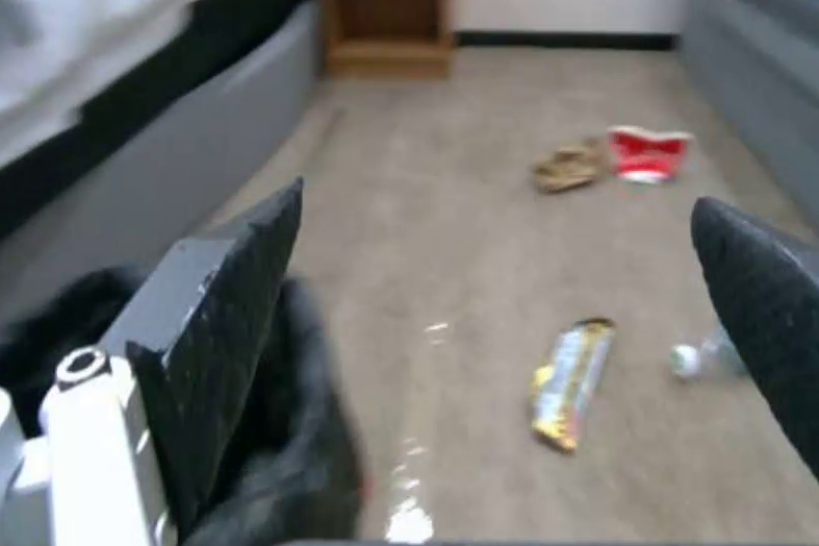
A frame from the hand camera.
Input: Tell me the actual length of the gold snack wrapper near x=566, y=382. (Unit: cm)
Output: 16.3 cm.
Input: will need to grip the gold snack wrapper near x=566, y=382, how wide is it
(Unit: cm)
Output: 6.8 cm.
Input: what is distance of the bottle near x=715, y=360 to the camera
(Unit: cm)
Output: 63.4 cm.
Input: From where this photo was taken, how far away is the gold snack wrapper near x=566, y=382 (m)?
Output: 0.615 m.
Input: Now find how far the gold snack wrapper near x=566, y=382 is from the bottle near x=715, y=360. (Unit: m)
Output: 0.193 m.
